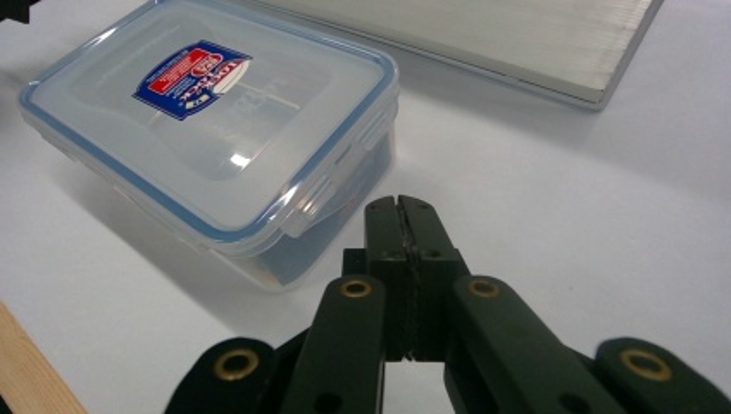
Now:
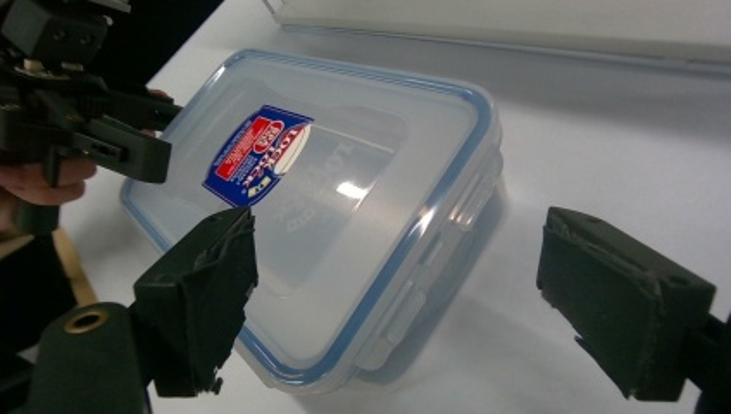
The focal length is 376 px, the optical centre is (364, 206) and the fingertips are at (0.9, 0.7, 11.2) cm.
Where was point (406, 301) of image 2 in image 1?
[320, 189]
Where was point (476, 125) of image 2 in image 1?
[382, 79]
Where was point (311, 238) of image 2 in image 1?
[246, 141]
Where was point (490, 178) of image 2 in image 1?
[388, 117]
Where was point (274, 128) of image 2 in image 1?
[213, 59]
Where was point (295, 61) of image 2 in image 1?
[232, 11]
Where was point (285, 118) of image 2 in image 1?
[224, 52]
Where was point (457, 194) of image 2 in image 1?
[364, 123]
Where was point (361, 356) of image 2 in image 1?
[285, 223]
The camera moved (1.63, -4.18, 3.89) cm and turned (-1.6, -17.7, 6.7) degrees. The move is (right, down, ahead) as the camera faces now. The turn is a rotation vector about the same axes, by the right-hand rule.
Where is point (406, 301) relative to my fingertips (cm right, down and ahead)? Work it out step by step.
Same point in image 1: (320, 189)
Lens distortion: small
Without the rotation = (320, 189) rotated by (1.6, 17.7, -6.7) degrees = (435, 177)
Parallax in y = 177 - 301 = -124 px
Pixels from centre = 177 - 206 = -29 px
Depth = (focal length * move down - pixels from centre * move ahead) / parallax = (376 * (-4.18) - (-29) * 3.89) / (-124) = (-1571.68 - (-112.81)) / (-124) = -1458.87 / (-124) = 11.8 cm
Right of the camera = (x - centre x) * depth / focal length = (406 - 364) * 11.8 / 376 = 1.3 cm
Down from the camera = (y - centre y) * depth / focal length = (301 - 206) * 11.8 / 376 = 3.0 cm
From the fingertips = (right, down, depth) - fingertips = (1.3, 3.0, 11.8) - (0.9, 0.7, 11.2) = (0.4, 2.3, 0.6) cm
If I closed now, would that point be between the fingertips? no
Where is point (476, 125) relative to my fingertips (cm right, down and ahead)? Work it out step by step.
Same point in image 1: (382, 79)
Lens distortion: small
Without the rotation = (382, 79) rotated by (1.6, 17.7, -6.7) degrees = (487, 51)
Parallax in y = 51 - 125 = -74 px
Pixels from centre = 51 - 206 = -155 px
Depth = (focal length * move down - pixels from centre * move ahead) / parallax = (376 * (-4.18) - (-155) * 3.89) / (-74) = (-1571.68 - (-602.95)) / (-74) = -968.73 / (-74) = 13.1 cm
Right of the camera = (x - centre x) * depth / focal length = (476 - 364) * 13.1 / 376 = 3.9 cm
Down from the camera = (y - centre y) * depth / focal length = (125 - 206) * 13.1 / 376 = -2.8 cm
From the fingertips = (right, down, depth) - fingertips = (3.9, -2.8, 13.1) - (0.9, 0.7, 11.2) = (3.0, -3.5, 1.9) cm
If I closed now, would that point be between the fingertips? no
